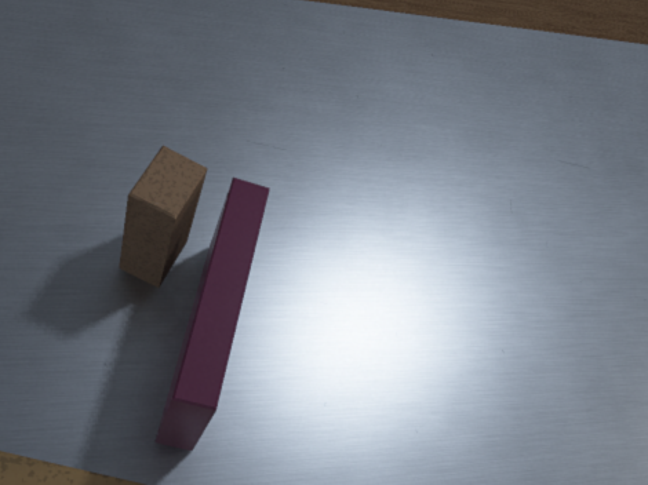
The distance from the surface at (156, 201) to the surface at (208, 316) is 46 mm.
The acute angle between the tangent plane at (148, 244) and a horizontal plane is 90 deg.
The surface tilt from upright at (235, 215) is 90 deg.
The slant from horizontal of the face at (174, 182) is 0 deg.
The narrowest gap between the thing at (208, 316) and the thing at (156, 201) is 10 mm.
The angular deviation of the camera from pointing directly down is 32 deg.
